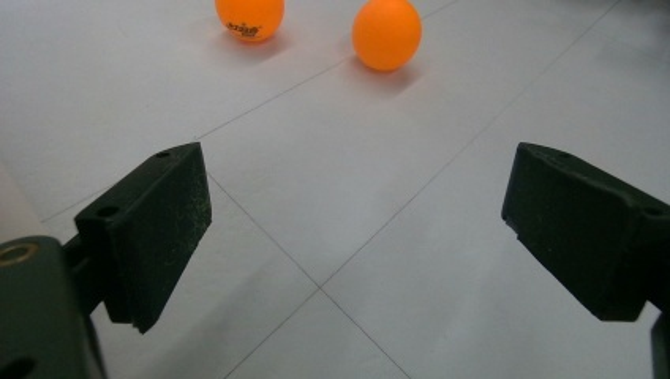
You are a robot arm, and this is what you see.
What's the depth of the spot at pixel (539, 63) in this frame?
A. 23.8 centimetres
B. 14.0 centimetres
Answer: A. 23.8 centimetres
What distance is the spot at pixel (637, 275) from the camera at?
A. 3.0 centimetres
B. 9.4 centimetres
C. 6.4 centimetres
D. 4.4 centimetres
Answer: C. 6.4 centimetres
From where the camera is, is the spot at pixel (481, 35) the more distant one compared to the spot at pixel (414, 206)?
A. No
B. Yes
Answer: B. Yes
